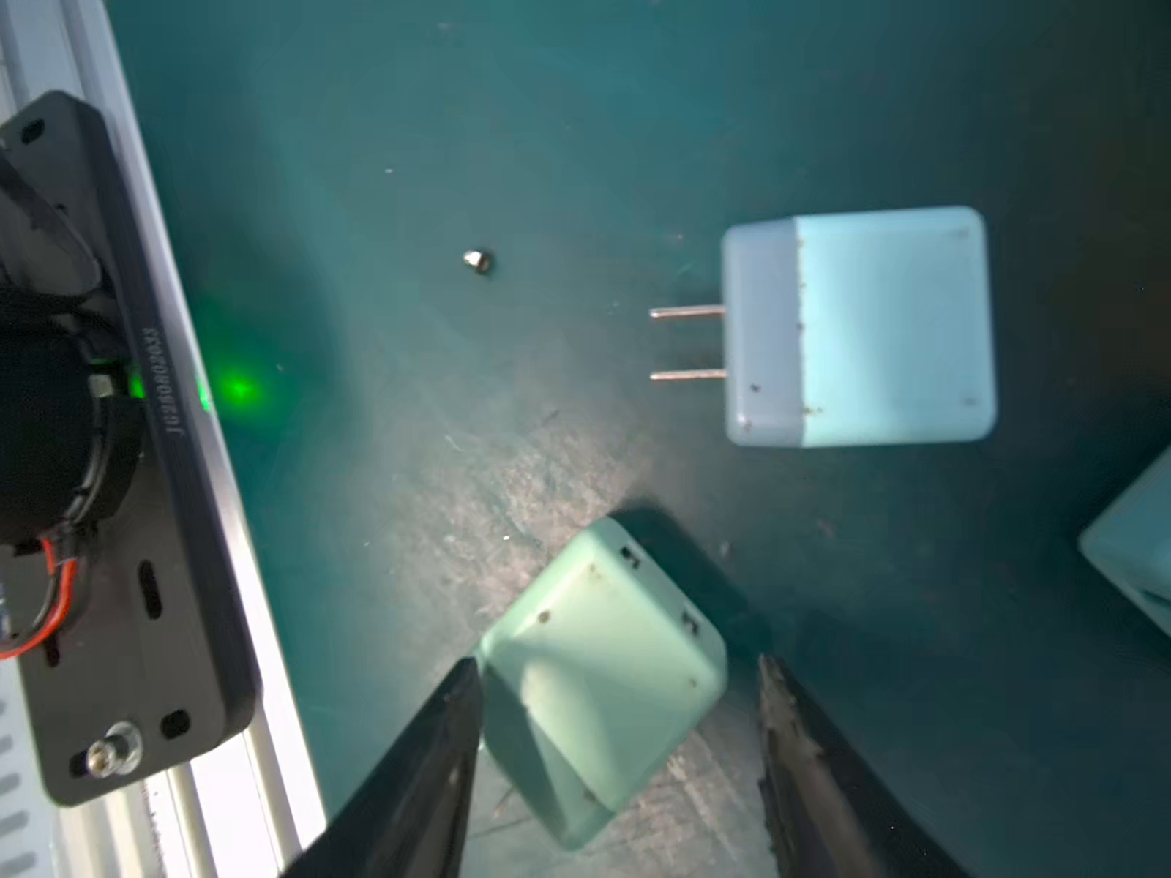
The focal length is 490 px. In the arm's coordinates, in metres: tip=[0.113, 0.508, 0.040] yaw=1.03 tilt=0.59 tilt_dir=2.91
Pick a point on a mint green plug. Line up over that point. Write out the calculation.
Mint green plug: pixel (601, 677)
Going straight down, the gripper lands at: (632, 703)
Offset right in the picture ≈ -0.005 m
Offset up in the picture ≈ 0.005 m
Picture right, in the arm's axes = (cos(yaw), sin(yaw)) = (cos(1.03), sin(1.03)) = (0.515, 0.857)
Picture up, in the arm's axes = (-sin(yaw), cos(yaw)) = (-0.857, 0.515)
Move = offset right · picture right + offset up · picture up = -0.005 · (0.515, 0.857) + 0.005 · (-0.857, 0.515) = (-0.007, -0.002) m
Target = tip + move = (0.113, 0.508) + (-0.007, -0.002) = (0.106, 0.506) m
Length of the move = √((-0.007)² + (-0.002)²) = 0.007 m
Already lined up (within 0.02 m)? 0.007 < 0.02, so yes
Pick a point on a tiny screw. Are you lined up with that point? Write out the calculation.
Tiny screw: pixel (478, 260)
Going straight down, the gripper lands at: (632, 703)
Offset right in the picture ≈ -0.046 m
Offset up in the picture ≈ 0.094 m
Picture right, in the arm's axes = (cos(yaw), sin(yaw)) = (cos(1.03), sin(1.03)) = (0.515, 0.857)
Picture up, in the arm's axes = (-sin(yaw), cos(yaw)) = (-0.857, 0.515)
Move = offset right · picture right + offset up · picture up = -0.046 · (0.515, 0.857) + 0.094 · (-0.857, 0.515) = (-0.104, 0.009) m
Target = tip + move = (0.113, 0.508) + (-0.104, 0.009) = (0.009, 0.517) m
Length of the move = √((-0.104)² + 0.009²) = 0.104 m
Lined up (within 0.02 m)? 0.104 ≥ 0.02, so no
